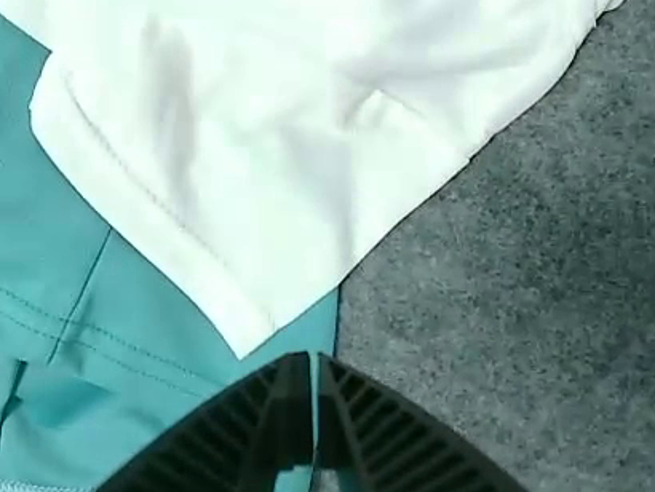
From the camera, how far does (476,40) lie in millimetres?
232

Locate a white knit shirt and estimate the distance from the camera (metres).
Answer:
(321, 58), 0.226 metres

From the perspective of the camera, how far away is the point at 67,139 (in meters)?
0.211

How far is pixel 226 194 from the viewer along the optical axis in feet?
0.756

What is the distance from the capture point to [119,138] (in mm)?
214

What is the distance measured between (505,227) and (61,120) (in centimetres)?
14.3

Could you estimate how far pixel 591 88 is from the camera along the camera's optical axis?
0.781ft

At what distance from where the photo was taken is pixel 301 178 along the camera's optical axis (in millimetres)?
234

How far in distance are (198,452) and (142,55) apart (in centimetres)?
13.9

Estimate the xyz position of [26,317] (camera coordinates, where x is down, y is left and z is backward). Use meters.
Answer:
(0.022, 0.093, -0.227)

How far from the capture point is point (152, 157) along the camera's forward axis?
0.720 ft

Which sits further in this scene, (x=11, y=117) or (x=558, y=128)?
(x=558, y=128)

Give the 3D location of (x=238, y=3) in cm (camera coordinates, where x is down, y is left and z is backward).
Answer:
(-7.3, 2.6, -21.8)

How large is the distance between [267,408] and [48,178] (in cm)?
13.3

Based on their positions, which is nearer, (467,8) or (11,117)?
(11,117)

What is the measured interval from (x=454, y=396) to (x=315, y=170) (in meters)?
0.091

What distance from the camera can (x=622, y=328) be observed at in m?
0.240
